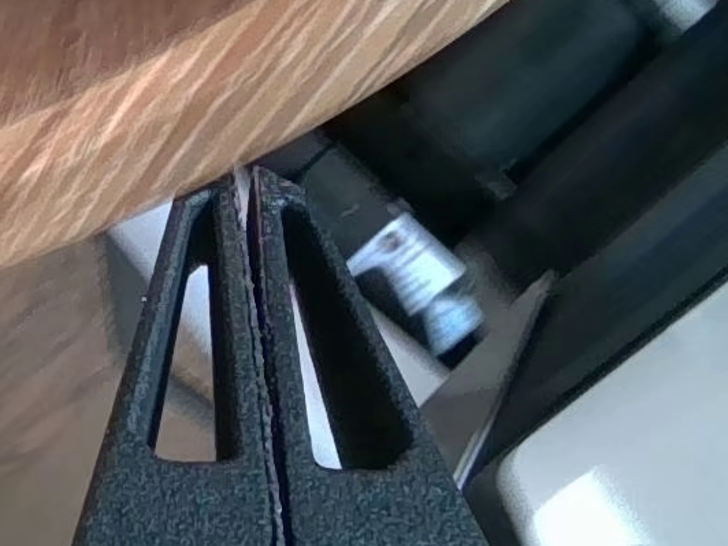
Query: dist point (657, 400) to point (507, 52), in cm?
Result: 38.6 centimetres.
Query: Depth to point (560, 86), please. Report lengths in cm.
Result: 55.2 centimetres.
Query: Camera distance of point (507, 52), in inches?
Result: 21.4 inches.
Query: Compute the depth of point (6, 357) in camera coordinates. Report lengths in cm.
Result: 81.7 centimetres.
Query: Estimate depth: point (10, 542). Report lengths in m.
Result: 0.931 metres.
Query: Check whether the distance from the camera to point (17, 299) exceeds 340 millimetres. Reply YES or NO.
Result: YES.
